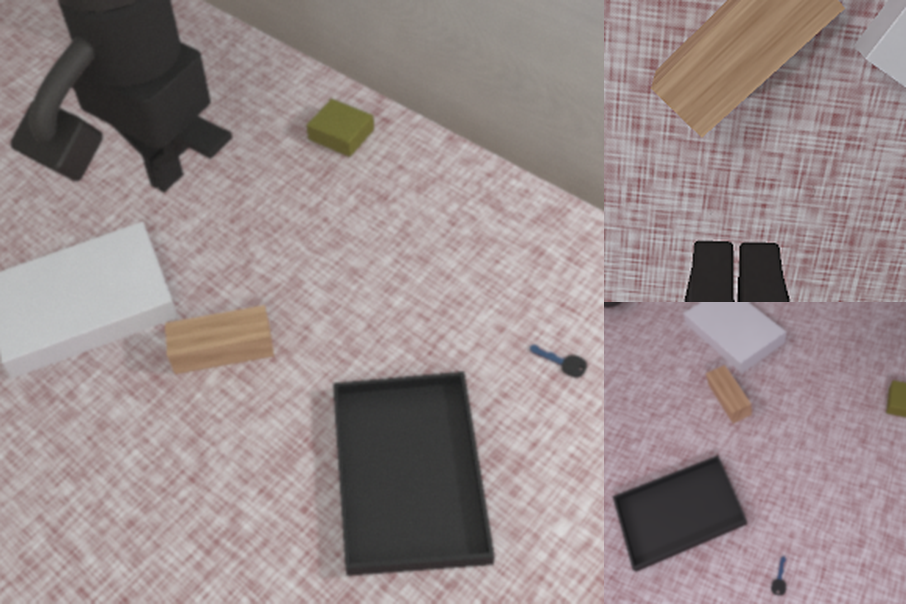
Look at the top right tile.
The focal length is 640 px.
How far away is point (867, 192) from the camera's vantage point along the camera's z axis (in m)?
0.354

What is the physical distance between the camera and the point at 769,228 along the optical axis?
0.359 metres

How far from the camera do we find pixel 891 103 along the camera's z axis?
0.335 meters

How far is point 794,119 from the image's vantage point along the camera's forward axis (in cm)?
33.5

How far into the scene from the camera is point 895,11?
29.7cm
